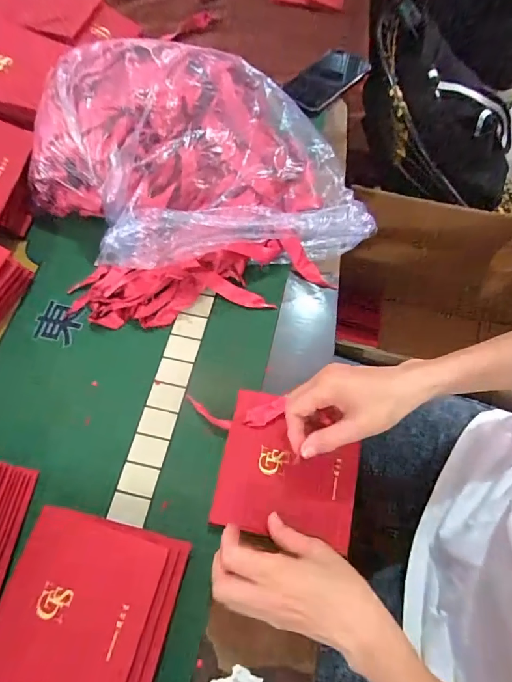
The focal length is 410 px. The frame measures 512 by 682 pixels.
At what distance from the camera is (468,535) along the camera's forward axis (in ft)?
1.46

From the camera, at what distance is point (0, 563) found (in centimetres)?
38.0

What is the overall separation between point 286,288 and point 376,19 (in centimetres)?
71.6

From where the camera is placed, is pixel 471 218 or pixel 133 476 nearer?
pixel 133 476

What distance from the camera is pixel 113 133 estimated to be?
0.45 meters

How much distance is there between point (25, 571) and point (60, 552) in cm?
3.3

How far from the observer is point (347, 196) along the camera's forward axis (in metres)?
0.53

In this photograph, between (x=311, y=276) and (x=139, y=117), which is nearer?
(x=139, y=117)

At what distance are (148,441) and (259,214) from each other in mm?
289

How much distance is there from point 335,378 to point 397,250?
561 millimetres

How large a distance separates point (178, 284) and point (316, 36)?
27.62 inches

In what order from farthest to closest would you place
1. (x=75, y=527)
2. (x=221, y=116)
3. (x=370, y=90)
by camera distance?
1. (x=370, y=90)
2. (x=221, y=116)
3. (x=75, y=527)

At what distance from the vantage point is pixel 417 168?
27.58 inches

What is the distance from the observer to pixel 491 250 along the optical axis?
0.77 m

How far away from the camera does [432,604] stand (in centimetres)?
44.8

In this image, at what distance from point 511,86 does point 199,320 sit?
3.229 ft

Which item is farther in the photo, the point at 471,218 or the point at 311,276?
the point at 471,218

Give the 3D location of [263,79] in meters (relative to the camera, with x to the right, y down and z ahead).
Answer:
(0.010, -0.338, 0.532)

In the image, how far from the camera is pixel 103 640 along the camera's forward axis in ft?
1.15

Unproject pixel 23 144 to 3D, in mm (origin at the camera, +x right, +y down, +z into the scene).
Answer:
(-301, -254, 532)

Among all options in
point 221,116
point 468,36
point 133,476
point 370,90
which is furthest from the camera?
point 468,36

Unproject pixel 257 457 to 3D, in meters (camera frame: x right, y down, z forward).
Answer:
(0.002, 0.121, 0.423)

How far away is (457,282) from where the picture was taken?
0.86 meters
